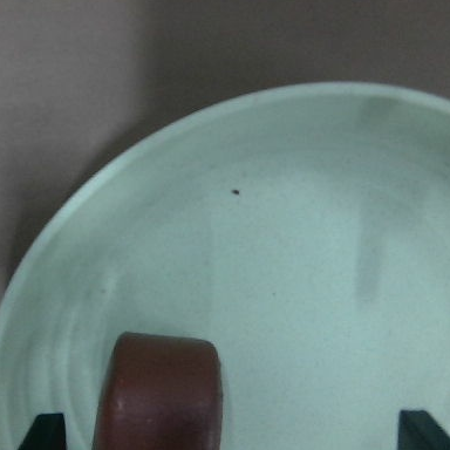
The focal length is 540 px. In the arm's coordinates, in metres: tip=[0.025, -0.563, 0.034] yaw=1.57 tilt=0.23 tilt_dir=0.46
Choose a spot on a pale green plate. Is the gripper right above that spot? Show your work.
Pale green plate: at (353, 236)
Where the gripper would land: (227, 423)
Offset right in the picture ~ 0.047 m
Offset up in the picture ~ 0.046 m
Picture right, in the arm's axes = (cos(yaw), sin(yaw)) = (cos(1.57), sin(1.57)) = (0.001, 1.000)
Picture up, in the arm's axes = (-sin(yaw), cos(yaw)) = (-1.000, 0.001)
Move = offset right * picture right + offset up * picture up = 0.047 * (0.001, 1.000) + 0.046 * (-1.000, 0.001) = (-0.046, 0.047) m
Target = tip + move = (0.025, -0.563) + (-0.046, 0.047) = (-0.021, -0.516) m
Length of the move = sqrt((-0.046)**2 + 0.047**2) = 0.066 m
Lined up (within 0.02 m)? 0.066 >= 0.02, so no
